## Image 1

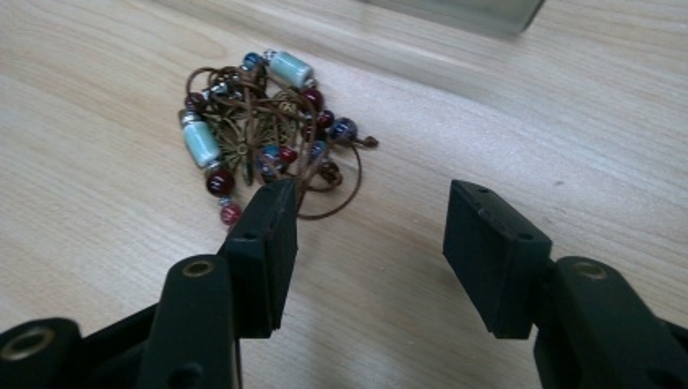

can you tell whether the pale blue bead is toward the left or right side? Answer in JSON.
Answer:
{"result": "left"}
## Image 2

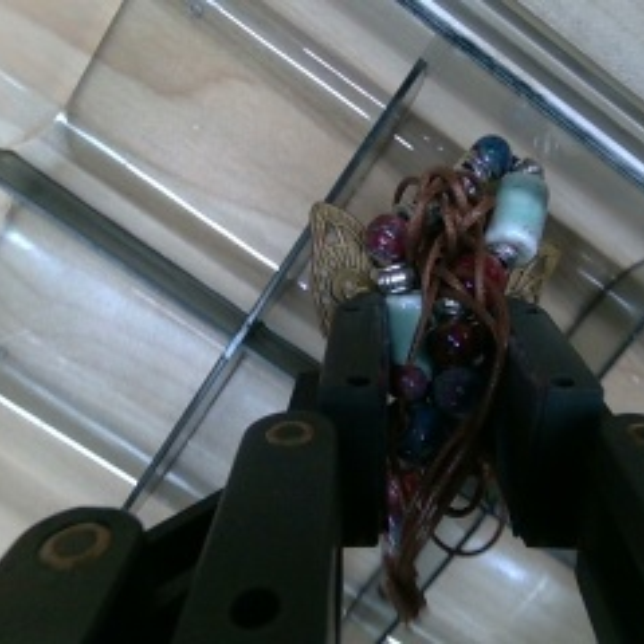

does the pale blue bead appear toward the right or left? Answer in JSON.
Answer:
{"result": "right"}
